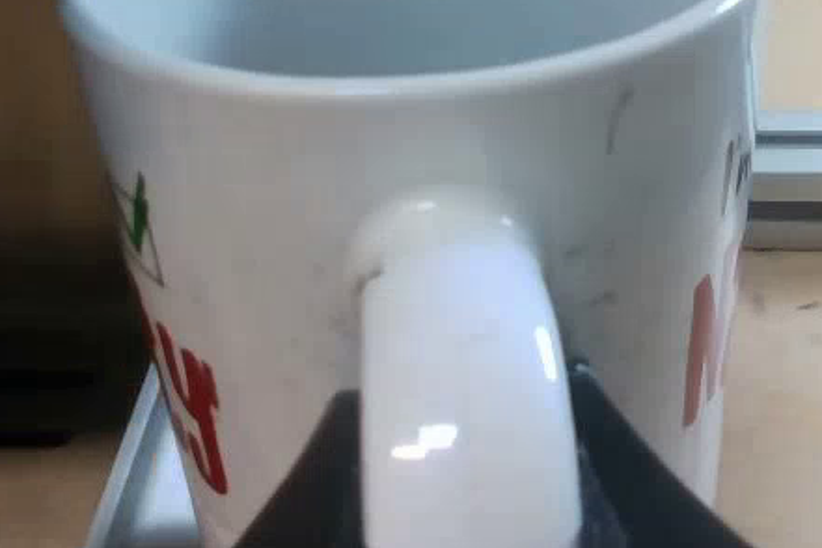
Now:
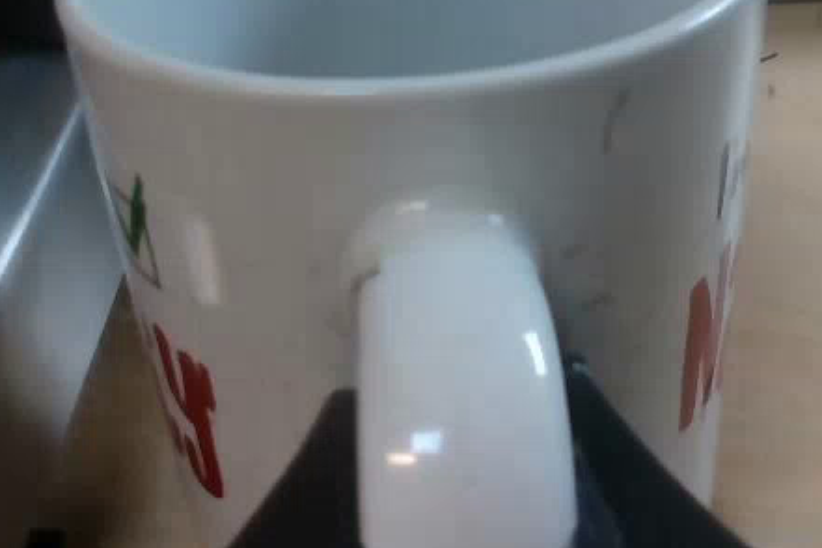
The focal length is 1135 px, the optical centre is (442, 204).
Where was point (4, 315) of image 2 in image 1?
out of view
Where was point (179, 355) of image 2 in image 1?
on the gripper
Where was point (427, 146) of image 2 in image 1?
moved
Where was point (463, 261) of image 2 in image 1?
moved
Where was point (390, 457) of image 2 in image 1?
moved
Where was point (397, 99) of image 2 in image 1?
moved
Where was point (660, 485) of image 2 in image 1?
on the gripper
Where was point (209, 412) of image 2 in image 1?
on the gripper
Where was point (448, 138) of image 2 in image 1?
moved
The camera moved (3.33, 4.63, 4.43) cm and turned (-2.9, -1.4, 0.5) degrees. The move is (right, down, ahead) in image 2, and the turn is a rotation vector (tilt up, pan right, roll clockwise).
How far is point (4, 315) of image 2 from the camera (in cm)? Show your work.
Match in image 1: out of view, so can't triangulate
Depth by eye ≈ 16.9 cm
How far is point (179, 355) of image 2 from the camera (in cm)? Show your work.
Match in image 1: it moves with the camera, so can't triangulate
Depth by eye ≈ 13.5 cm
